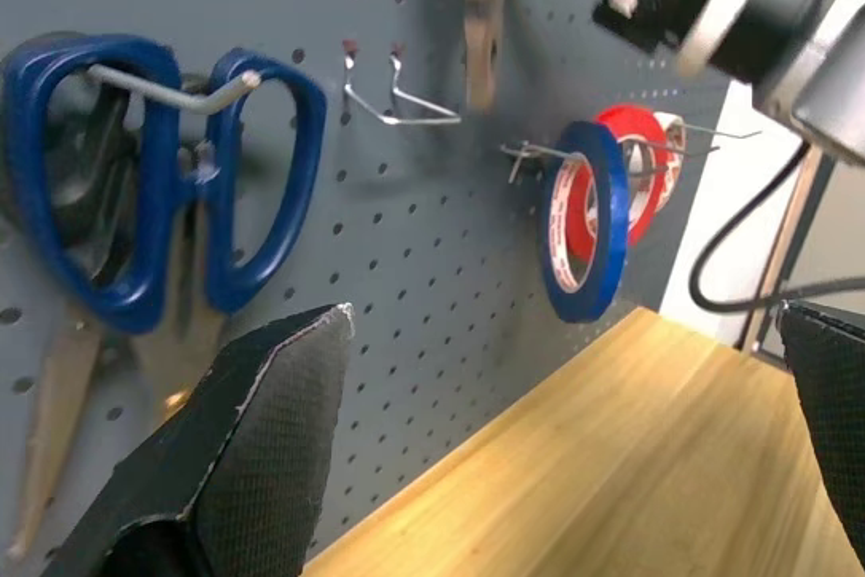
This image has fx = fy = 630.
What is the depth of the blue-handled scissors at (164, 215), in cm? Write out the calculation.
Actual size: about 7.2 cm
Edge pixels: (164, 48), (164, 306)
Size in the image = 306 - 48 = 258 px
Distance from the camera = focal length * actual size / size in the image = 630 * 7.2 / 258 = 17.6 cm
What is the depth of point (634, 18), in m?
0.207
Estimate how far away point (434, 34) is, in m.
0.266
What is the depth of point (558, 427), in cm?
49.3
